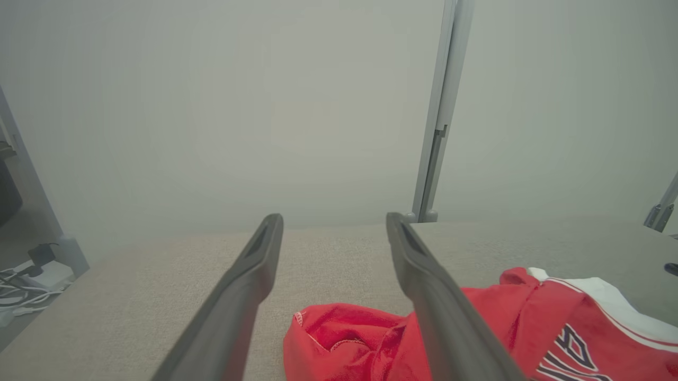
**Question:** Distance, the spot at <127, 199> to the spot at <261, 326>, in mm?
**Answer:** 579 mm.

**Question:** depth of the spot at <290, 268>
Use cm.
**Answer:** 35.2 cm.

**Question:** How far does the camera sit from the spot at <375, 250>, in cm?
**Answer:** 39.3 cm.

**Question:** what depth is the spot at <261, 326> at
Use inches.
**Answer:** 10.5 in.

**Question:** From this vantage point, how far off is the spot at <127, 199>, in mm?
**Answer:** 627 mm.

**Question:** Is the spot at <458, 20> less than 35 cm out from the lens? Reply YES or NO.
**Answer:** NO.

